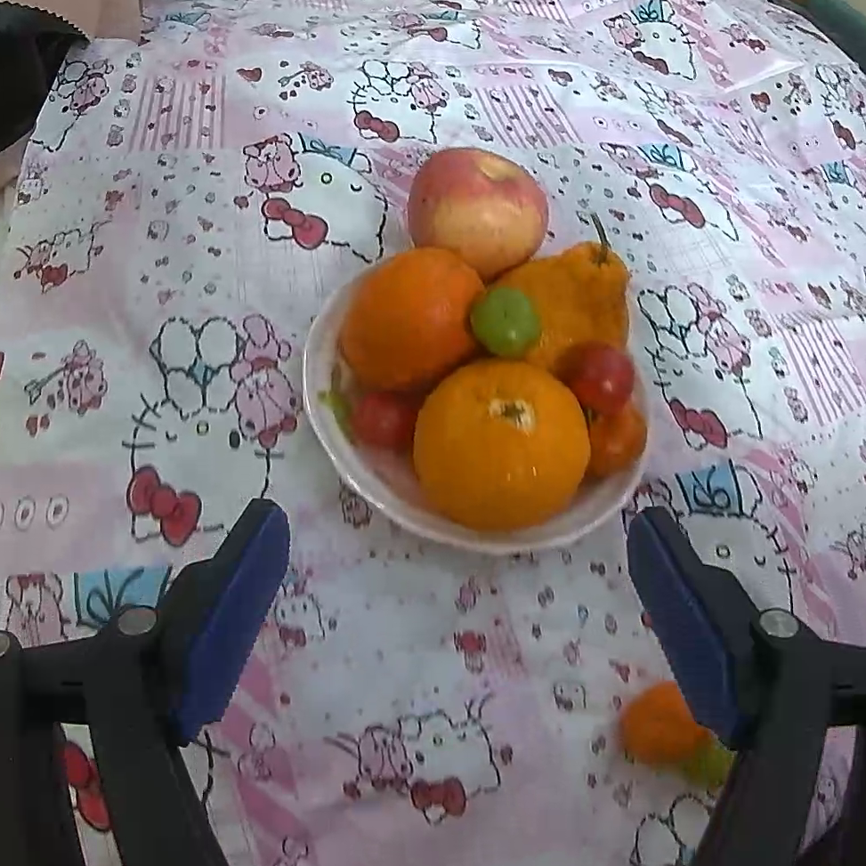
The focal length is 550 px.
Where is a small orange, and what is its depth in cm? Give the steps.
Position in the image: (406, 333)
Endpoints: (348, 362), (478, 276)
Span in the image = √((478 - 348)² + (362 - 276)²) = 156 px
Physical span ≈ 7.9 cm
Distance = focal length · physical span / span in the image = 550 · 7.9 / 156 = 27.9 cm
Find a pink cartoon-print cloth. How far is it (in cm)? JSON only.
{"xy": [416, 775], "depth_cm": 18.9}
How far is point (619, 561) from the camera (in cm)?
27.7
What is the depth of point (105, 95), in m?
0.368
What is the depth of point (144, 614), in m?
0.073
